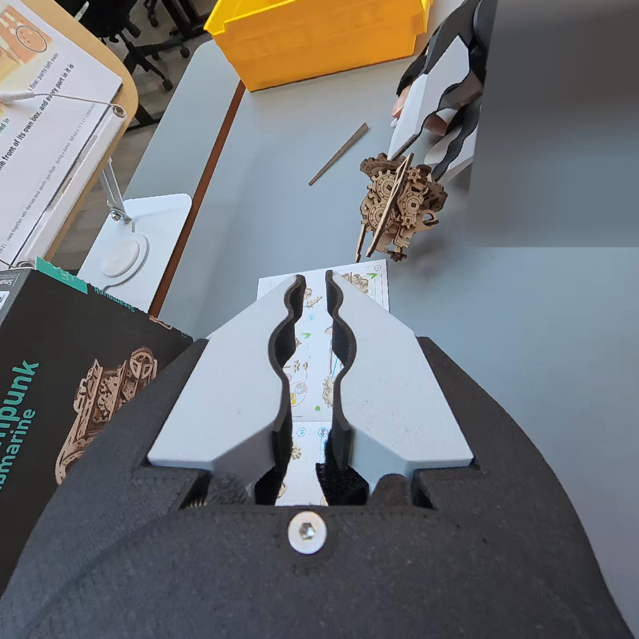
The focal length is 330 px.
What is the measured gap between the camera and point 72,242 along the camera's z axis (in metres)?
1.882

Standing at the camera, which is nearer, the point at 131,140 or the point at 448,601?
the point at 448,601

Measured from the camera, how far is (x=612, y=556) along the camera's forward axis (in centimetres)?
19.8

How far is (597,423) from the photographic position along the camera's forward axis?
0.223 metres

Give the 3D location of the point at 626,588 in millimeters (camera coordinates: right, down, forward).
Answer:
(172, 151, 192)

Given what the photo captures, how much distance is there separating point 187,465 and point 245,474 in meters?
0.013

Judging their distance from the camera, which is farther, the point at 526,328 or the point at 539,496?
the point at 526,328

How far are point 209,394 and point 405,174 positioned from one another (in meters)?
0.213

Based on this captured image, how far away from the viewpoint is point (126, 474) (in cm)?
6.3

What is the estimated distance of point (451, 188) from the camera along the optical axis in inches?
12.97

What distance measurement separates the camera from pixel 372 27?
1.309 feet

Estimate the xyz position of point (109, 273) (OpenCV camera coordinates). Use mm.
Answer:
(-285, -63, 437)

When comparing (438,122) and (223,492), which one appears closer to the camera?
(223,492)

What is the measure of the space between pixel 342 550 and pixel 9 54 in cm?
45.5

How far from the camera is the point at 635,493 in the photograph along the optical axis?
0.671 feet

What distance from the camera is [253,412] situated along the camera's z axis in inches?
2.94

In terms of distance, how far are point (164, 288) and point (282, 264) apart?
166 millimetres

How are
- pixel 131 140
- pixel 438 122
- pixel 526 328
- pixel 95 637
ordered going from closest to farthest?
pixel 95 637 < pixel 526 328 < pixel 438 122 < pixel 131 140

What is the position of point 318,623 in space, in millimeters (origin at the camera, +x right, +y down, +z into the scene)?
(0, 39, 43)

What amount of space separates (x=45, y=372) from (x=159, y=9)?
431.4 centimetres

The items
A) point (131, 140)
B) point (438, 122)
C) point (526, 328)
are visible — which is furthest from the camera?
point (131, 140)

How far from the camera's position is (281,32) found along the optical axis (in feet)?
1.380

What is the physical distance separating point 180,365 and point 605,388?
27.5cm
